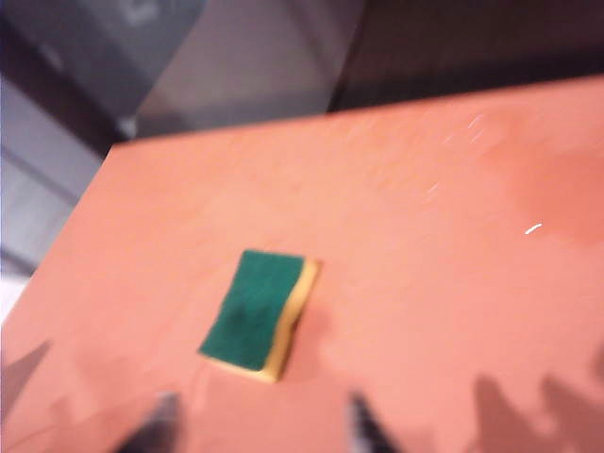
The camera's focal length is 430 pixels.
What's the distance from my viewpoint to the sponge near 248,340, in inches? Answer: 13.4
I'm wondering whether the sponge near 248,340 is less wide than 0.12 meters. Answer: yes
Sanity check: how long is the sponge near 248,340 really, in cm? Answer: 10.2
